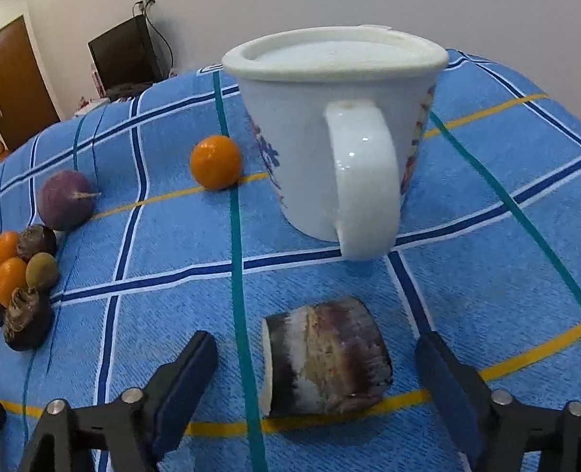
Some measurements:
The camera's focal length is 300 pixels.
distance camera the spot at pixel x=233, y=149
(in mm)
182 mm

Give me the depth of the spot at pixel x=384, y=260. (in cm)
13.8 cm

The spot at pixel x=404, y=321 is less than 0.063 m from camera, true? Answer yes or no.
no

